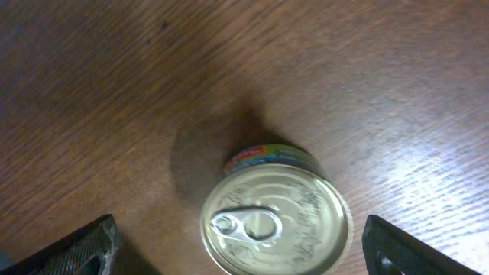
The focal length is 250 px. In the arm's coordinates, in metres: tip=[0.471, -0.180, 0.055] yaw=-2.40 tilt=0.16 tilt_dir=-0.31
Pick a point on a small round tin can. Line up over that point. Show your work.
Small round tin can: at (277, 221)
Going straight down, the gripper lands at: (247, 189)
Offset right in the picture ≈ 0.016 m
Offset up in the picture ≈ -0.018 m
Picture right, in the arm's axes = (cos(yaw), sin(yaw)) = (cos(-2.40), sin(-2.40)) = (-0.737, -0.675)
Picture up, in the arm's axes = (-sin(yaw), cos(yaw)) = (0.675, -0.737)
Move = offset right * picture right + offset up * picture up = 0.016 * (-0.737, -0.675) + (-0.018) * (0.675, -0.737) = (-0.024, 0.002) m
Goal = tip + move = (0.471, -0.180) + (-0.024, 0.002) = (0.447, -0.178) m
Length of the move = sqrt((-0.024)^2 + 0.002^2) = 0.024 m
Lined up to begin with (within 0.02 m)? 0.024 >= 0.02, so no
